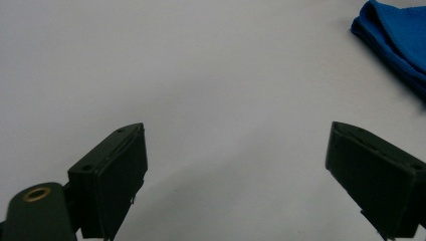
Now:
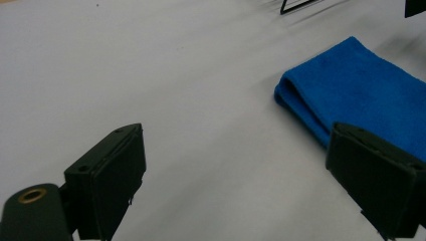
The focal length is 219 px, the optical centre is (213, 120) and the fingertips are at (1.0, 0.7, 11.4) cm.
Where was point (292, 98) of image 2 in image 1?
[373, 26]
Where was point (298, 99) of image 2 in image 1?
[379, 27]
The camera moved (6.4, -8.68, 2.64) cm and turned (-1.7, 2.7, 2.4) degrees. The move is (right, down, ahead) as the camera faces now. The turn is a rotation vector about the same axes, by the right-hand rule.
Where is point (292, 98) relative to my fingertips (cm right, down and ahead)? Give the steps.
Match in image 1: (373, 26)
Lens distortion: small
Corrected for the turn = (373, 26) rotated by (1.7, -2.7, -2.4) degrees = (356, 15)
Parallax in y = 15 - 98 = -83 px
Pixels from centre = 15 - 120 = -105 px
Depth = (focal length × move down - pixels from centre × move ahead) / parallax = (219 × (-8.68) - (-105) × 2.64) / (-83) = (-1900.92 - (-277.2)) / (-83) = -1623.72 / (-83) = 19.6 cm
Right of the camera = (x - centre x) × depth / focal length = (292 - 213) × 19.6 / 219 = 7.1 cm
Down from the camera = (y - centre y) × depth / focal length = (98 - 120) × 19.6 / 219 = -2.0 cm
From the fingertips = (right, down, depth) - fingertips = (7.1, -2.0, 19.6) - (1.0, 0.7, 11.4) = (6.1, -2.7, 8.2) cm
Between the fingers? no
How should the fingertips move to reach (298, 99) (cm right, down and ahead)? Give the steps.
Match in image 1: (379, 27)
Lens distortion: small
Corrected for the turn = (379, 27) rotated by (1.7, -2.7, -2.4) degrees = (361, 16)
Parallax in y = 16 - 99 = -83 px
Pixels from centre = 16 - 120 = -104 px
Depth = (focal length × move down - pixels from centre × move ahead) / parallax = (219 × (-8.68) - (-104) × 2.64) / (-83) = (-1900.92 - (-274.56)) / (-83) = -1626.36 / (-83) = 19.6 cm
Right of the camera = (x - centre x) × depth / focal length = (298 - 213) × 19.6 / 219 = 7.6 cm
Down from the camera = (y - centre y) × depth / focal length = (99 - 120) × 19.6 / 219 = -1.9 cm
From the fingertips = (right, down, depth) - fingertips = (7.6, -1.9, 19.6) - (1.0, 0.7, 11.4) = (6.6, -2.6, 8.2) cm
Between the fingers? no
